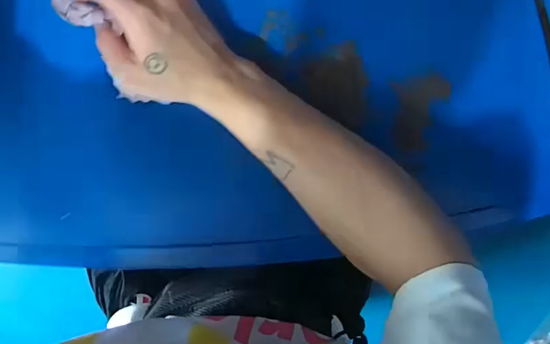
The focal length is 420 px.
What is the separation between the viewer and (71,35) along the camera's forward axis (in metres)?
0.316

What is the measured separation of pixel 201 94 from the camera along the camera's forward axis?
0.290m

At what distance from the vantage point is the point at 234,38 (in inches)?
13.23

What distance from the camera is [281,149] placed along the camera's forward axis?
0.292m

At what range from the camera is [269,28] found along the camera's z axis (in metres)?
0.335
